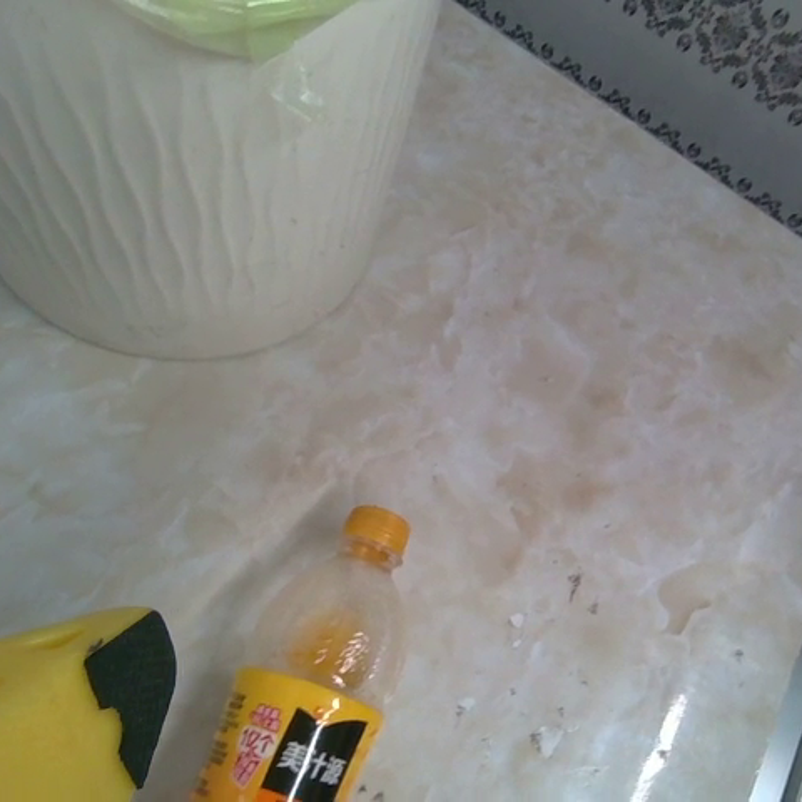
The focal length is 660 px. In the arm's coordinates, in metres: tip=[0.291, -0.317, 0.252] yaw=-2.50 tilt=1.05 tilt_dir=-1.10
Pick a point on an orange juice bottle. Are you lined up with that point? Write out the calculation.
Orange juice bottle: at (299, 722)
Spot straight below the gripper: (356, 752)
Gap right in the picture ≈ -0.023 m
Gap up in the picture ≈ 0.008 m
Picture right, in the arm's axes = (cos(yaw), sin(yaw)) = (cos(-2.50), sin(-2.50)) = (-0.801, -0.598)
Picture up, in the arm's axes = (-sin(yaw), cos(yaw)) = (0.598, -0.801)
Move = gap right * picture right + gap up * picture up = -0.023 * (-0.801, -0.598) + 0.008 * (0.598, -0.801) = (0.023, 0.007) m
New position = tip + move = (0.291, -0.317) + (0.023, 0.007) = (0.314, -0.310) m
Distance to move = sqrt(0.023^2 + 0.007^2) = 0.024 m
Lined up (within 0.02 m)? 0.024 >= 0.02, so no
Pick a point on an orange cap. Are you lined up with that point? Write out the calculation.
Orange cap: at (371, 525)
Spot straight below the gripper: (356, 752)
Gap right in the picture ≈ -0.004 m
Gap up in the picture ≈ 0.092 m
Picture right, in the arm's axes = (cos(yaw), sin(yaw)) = (cos(-2.50), sin(-2.50)) = (-0.801, -0.598)
Picture up, in the arm's axes = (-sin(yaw), cos(yaw)) = (0.598, -0.801)
Move = gap right * picture right + gap up * picture up = -0.004 * (-0.801, -0.598) + 0.092 * (0.598, -0.801) = (0.058, -0.071) m
New position = tip + move = (0.291, -0.317) + (0.058, -0.071) = (0.349, -0.388) m
Distance to move = sqrt(0.058^2 + (-0.071)^2) = 0.092 m
Lined up (within 0.02 m)? 0.092 >= 0.02, so no
